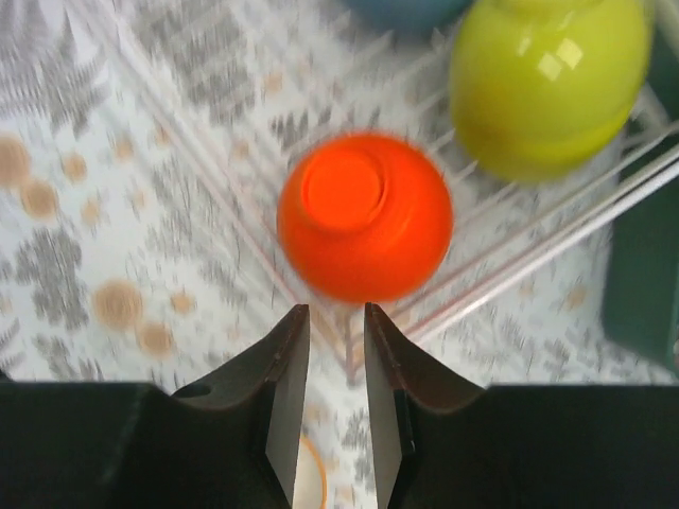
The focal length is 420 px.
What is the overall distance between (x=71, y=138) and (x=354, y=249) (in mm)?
266

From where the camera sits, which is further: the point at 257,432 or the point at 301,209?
the point at 301,209

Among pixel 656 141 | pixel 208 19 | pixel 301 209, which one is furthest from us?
pixel 208 19

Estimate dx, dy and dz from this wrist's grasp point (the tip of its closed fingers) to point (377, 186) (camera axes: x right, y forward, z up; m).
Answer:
(0.021, 0.068, 0.057)

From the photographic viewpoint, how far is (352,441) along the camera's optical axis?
342 millimetres

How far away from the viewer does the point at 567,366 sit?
0.338 m

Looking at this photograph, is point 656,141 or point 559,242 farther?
point 559,242

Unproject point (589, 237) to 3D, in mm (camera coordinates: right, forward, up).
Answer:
(202, 334, 18)

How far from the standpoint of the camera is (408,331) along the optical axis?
0.338m

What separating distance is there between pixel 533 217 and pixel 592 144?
10.0cm

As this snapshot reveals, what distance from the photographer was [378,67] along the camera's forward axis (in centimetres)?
32.7

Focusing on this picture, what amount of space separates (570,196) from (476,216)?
0.077 meters

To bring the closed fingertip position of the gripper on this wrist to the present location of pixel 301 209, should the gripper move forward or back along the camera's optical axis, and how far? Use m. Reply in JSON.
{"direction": "forward", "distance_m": 0.074}

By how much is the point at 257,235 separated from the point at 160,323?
0.107m

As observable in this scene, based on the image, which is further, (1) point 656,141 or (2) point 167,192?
(2) point 167,192

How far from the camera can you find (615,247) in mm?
303

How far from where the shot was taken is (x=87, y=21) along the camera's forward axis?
0.326 metres

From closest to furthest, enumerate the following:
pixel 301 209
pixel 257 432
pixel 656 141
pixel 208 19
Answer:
1. pixel 257 432
2. pixel 301 209
3. pixel 656 141
4. pixel 208 19

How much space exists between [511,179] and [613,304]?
0.120 m

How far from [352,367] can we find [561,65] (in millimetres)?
249

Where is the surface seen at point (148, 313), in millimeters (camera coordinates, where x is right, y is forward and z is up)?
(-156, 337, -44)

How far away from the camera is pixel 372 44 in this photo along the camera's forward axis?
1.072ft

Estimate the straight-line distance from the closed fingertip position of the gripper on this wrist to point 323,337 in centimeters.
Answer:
19.4

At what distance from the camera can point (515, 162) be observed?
25.8 cm

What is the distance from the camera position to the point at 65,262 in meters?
0.336

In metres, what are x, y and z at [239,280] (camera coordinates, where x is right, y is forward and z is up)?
(-0.081, 0.336, -0.017)

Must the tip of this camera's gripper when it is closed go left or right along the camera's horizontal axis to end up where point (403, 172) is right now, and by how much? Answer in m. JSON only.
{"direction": "right", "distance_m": 0.036}
